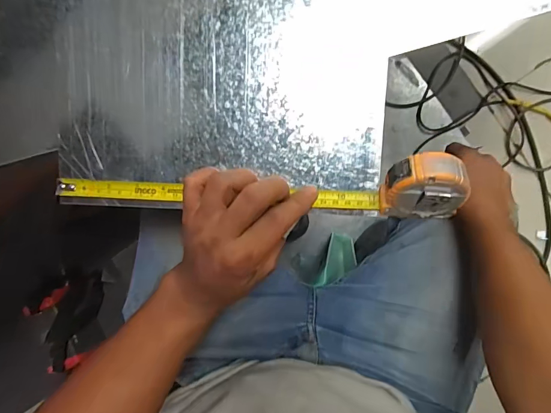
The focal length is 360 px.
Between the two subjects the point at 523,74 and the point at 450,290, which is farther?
the point at 523,74

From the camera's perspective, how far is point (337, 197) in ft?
0.982

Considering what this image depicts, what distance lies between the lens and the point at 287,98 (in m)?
0.297

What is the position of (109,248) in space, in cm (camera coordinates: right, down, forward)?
(-50.3, 12.9, 108.3)

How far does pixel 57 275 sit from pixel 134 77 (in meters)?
0.919

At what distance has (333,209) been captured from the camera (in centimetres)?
30.2

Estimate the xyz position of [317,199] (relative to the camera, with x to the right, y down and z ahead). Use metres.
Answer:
(0.035, -0.006, 0.300)

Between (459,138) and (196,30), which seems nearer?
(196,30)

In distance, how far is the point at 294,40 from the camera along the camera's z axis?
291 mm

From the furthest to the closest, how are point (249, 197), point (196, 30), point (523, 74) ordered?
point (523, 74) → point (196, 30) → point (249, 197)

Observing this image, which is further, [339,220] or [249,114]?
[339,220]

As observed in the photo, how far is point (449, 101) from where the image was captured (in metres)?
0.914

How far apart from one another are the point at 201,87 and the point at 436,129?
79.2 centimetres

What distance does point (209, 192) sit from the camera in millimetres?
271

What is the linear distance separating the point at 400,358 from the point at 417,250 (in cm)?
14.2

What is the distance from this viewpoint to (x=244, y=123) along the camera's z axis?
0.991 feet

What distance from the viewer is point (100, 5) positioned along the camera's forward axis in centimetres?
30.7

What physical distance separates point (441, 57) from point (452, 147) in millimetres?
524

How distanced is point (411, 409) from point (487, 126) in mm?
762

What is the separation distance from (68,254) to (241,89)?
95.4cm

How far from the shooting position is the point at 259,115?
11.81 inches

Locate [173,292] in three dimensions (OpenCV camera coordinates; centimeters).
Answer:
(-9.2, 7.8, 32.3)

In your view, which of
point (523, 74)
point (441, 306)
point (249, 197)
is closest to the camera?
point (249, 197)
